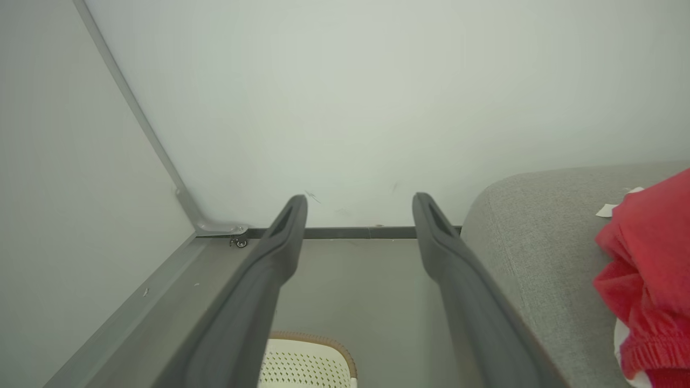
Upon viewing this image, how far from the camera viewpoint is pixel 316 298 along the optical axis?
77.1cm

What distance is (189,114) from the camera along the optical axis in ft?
2.634

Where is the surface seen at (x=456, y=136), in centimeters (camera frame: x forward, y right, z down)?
(65.3, 27.4, -19.6)

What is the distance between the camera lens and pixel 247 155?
0.837 meters

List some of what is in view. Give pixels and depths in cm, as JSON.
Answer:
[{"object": "seat", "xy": [533, 237], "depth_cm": 30.7}]

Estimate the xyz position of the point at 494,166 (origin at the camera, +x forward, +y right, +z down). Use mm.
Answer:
(676, 381, -125)

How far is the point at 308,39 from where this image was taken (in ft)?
1.975

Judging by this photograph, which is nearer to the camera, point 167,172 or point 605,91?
point 605,91

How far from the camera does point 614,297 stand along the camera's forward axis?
191mm

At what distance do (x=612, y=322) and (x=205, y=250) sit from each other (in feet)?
3.819

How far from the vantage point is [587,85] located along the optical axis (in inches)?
20.60

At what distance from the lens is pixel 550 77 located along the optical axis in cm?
53.3

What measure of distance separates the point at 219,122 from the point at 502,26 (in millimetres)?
748

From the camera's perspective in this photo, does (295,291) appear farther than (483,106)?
Yes

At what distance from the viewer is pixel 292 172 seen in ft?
2.734

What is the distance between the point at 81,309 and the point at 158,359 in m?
0.233

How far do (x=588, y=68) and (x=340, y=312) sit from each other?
778mm

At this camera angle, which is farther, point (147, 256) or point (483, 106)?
point (147, 256)
